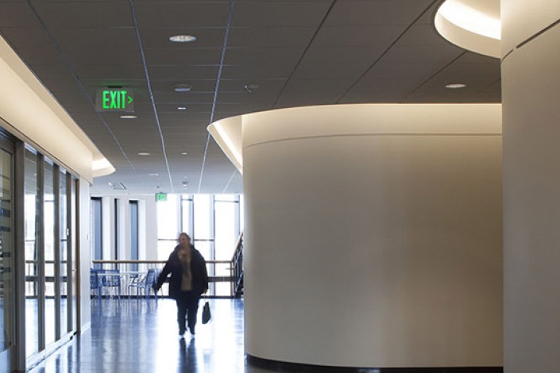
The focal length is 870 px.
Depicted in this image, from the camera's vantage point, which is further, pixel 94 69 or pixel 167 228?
pixel 167 228

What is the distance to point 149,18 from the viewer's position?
628cm

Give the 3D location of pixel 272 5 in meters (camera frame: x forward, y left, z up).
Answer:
(6.09, 0.07, 1.23)

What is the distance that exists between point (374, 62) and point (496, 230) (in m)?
3.02

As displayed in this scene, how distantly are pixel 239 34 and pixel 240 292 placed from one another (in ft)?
54.6

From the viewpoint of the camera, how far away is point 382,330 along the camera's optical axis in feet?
32.1

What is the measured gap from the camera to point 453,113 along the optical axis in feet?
32.5

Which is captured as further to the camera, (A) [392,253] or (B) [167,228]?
(B) [167,228]

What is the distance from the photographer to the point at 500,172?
10.1 meters

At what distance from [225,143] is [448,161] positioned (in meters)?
5.08

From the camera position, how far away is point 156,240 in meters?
29.2

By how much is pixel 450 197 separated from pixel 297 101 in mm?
1990

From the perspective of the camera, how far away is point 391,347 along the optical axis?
9.78 meters

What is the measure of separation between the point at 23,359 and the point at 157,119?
3451mm

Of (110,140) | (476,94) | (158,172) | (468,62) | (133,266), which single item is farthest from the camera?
(133,266)

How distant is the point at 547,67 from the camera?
5486mm

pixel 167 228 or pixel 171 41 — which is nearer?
pixel 171 41

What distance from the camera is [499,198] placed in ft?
32.3

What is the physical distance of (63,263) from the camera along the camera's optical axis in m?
13.4

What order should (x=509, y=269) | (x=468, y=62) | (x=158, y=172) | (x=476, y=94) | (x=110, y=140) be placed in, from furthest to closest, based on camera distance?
(x=158, y=172), (x=110, y=140), (x=476, y=94), (x=468, y=62), (x=509, y=269)

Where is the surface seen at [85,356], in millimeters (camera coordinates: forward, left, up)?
(11100, 2564, -2247)

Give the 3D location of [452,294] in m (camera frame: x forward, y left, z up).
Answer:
(9.84, -1.88, -1.21)

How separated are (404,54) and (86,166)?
922 centimetres
